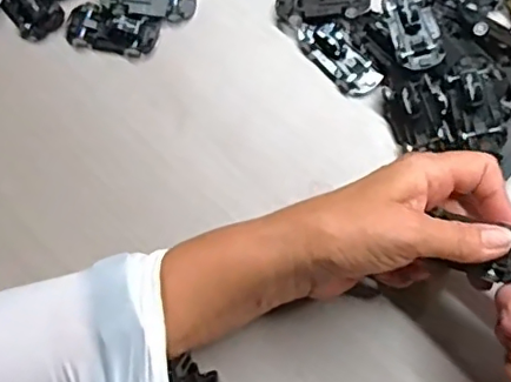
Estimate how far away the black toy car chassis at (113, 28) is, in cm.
45.6
